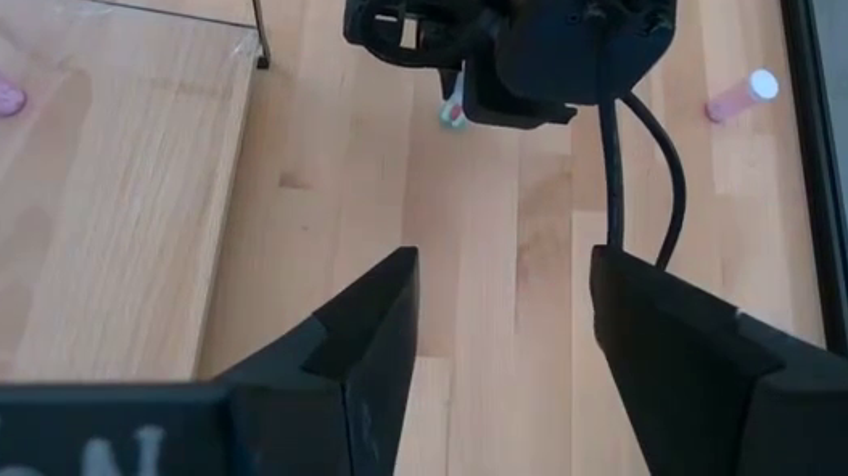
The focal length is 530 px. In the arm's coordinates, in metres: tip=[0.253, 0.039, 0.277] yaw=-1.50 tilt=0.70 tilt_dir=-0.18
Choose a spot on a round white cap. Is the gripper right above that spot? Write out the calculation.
Round white cap: at (765, 89)
Spot straight below the gripper: (385, 328)
Gap right in the picture ~ 0.305 m
Gap up in the picture ~ 0.193 m
Picture right, in the arm's axes = (cos(yaw), sin(yaw)) = (cos(-1.50), sin(-1.50)) = (0.071, -0.997)
Picture up, in the arm's axes = (-sin(yaw), cos(yaw)) = (0.997, 0.071)
Move = gap right * picture right + gap up * picture up = 0.305 * (0.071, -0.997) + 0.193 * (0.997, 0.071) = (0.214, -0.290) m
Goal = tip + move = (0.253, 0.039) + (0.214, -0.290) = (0.467, -0.251) m
Length of the move = sqrt(0.214**2 + (-0.290)**2) = 0.360 m
Lined up (within 0.02 m)? 0.360 >= 0.02, so no
